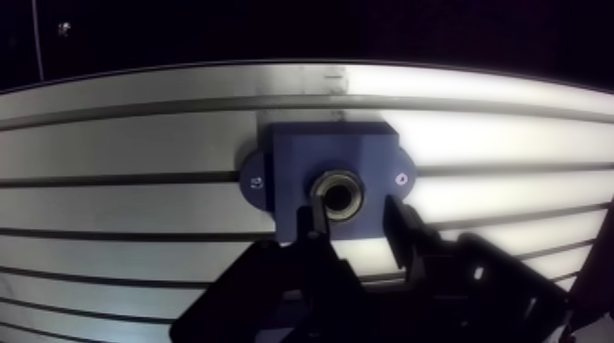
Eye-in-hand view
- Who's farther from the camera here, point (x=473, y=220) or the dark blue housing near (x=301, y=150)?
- point (x=473, y=220)
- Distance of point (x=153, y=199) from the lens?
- 9.3 inches
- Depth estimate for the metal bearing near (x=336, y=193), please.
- 8.2 inches
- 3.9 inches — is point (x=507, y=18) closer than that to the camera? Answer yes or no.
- no
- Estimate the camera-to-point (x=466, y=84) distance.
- 8.4 inches
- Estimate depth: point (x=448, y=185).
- 9.7 inches
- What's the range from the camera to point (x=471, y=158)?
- 9.4 inches
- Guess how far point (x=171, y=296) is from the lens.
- 11.0 inches
